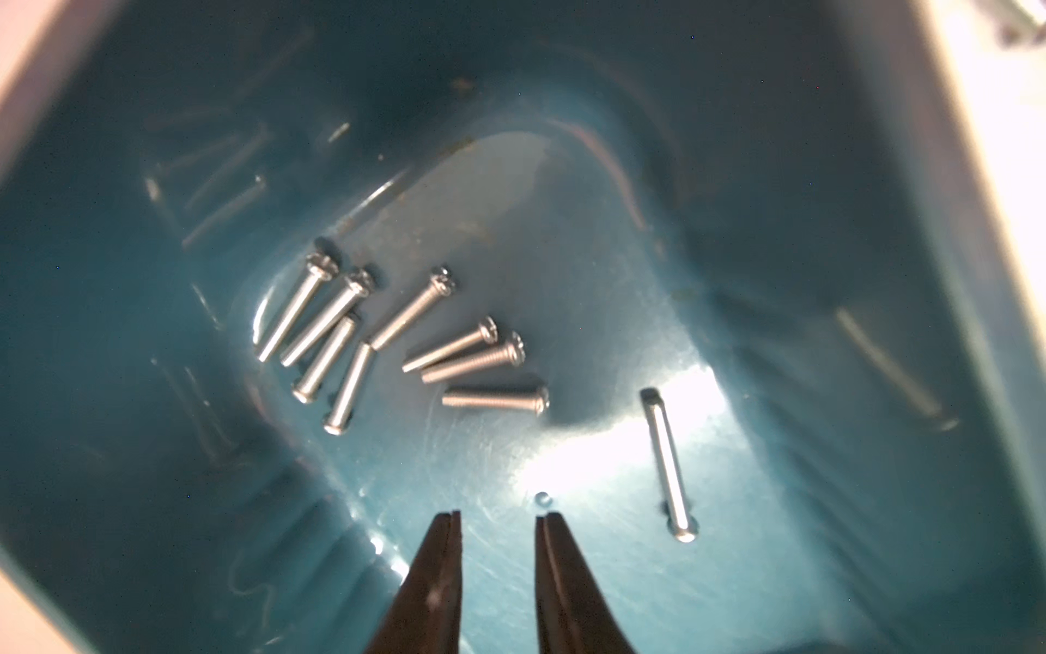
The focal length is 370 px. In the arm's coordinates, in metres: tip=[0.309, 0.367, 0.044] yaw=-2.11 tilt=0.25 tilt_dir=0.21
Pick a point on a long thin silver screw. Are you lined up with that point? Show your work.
Long thin silver screw: pixel (510, 352)
Spot straight below the gripper: (529, 460)
Offset right in the image ≈ -0.007 m
Offset up in the image ≈ 0.037 m
Image right, in the arm's axes = (cos(yaw), sin(yaw)) = (cos(-2.11), sin(-2.11)) = (-0.513, -0.858)
Image up, in the arm's axes = (-sin(yaw), cos(yaw)) = (0.858, -0.513)
Move = offset right × image right + offset up × image up = -0.007 × (-0.513, -0.858) + 0.037 × (0.858, -0.513) = (0.035, -0.013) m
Goal = tip + move = (0.309, 0.367) + (0.035, -0.013) = (0.344, 0.354) m
Distance to move = √(0.035² + (-0.013)²) = 0.037 m
Lined up (within 0.02 m)? 0.037 ≥ 0.02, so no
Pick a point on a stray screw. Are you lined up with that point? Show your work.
Stray screw: pixel (441, 287)
Spot straight below the gripper: (529, 460)
Offset right in the image ≈ -0.028 m
Offset up in the image ≈ 0.056 m
Image right, in the arm's axes = (cos(yaw), sin(yaw)) = (cos(-2.11), sin(-2.11)) = (-0.513, -0.858)
Image up, in the arm's axes = (-sin(yaw), cos(yaw)) = (0.858, -0.513)
Move = offset right × image right + offset up × image up = -0.028 × (-0.513, -0.858) + 0.056 × (0.858, -0.513) = (0.062, -0.005) m
Goal = tip + move = (0.309, 0.367) + (0.062, -0.005) = (0.371, 0.362) m
Distance to move = √(0.062² + (-0.005)²) = 0.062 m
Lined up (within 0.02 m)? 0.062 ≥ 0.02, so no
